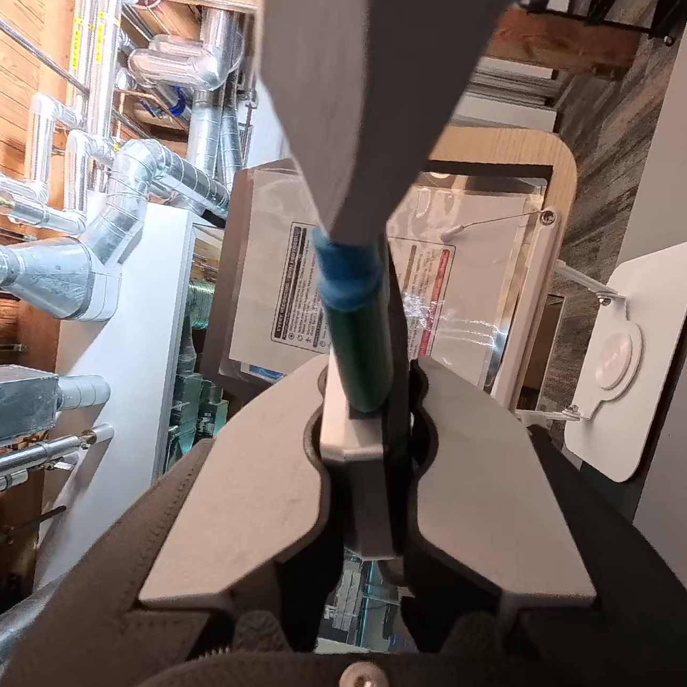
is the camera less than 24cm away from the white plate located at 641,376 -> No
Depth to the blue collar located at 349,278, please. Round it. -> 6cm
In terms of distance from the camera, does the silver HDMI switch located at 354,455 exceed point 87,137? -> No
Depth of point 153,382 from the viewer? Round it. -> 292cm
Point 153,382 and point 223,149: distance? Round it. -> 195cm
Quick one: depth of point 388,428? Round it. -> 8cm
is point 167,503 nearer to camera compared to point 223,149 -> Yes
